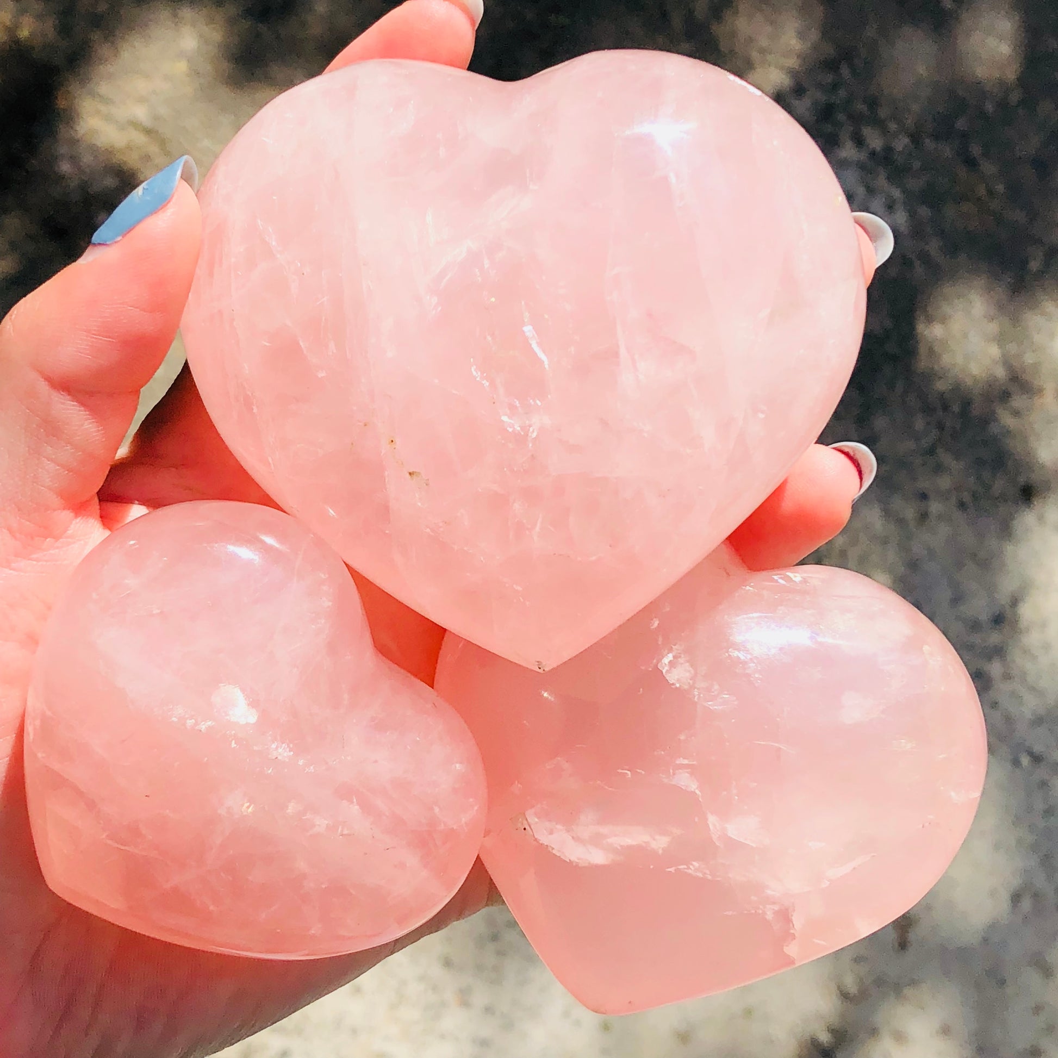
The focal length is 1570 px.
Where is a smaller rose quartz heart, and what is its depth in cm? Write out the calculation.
Location: (724, 781)
Endpoints: (483, 857), (974, 696)
Size in the image = √((974 − 483)² + (857 − 696)²) = 517 px
Physical size ≈ 6.8 cm
Depth = focal length × physical size ÷ size in the image = 1570 × 6.8 ÷ 517 = 20.6 cm
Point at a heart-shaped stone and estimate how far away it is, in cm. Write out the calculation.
Location: (523, 327)
Endpoints: (190, 343), (862, 311)
Size in the image = √((862 − 190)² + (343 − 311)²) = 673 px
Physical size ≈ 8.2 cm
Depth = focal length × physical size ÷ size in the image = 1570 × 8.2 ÷ 673 = 19.1 cm
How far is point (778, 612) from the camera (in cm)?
21.1
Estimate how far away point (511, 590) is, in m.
0.193
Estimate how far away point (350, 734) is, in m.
0.196
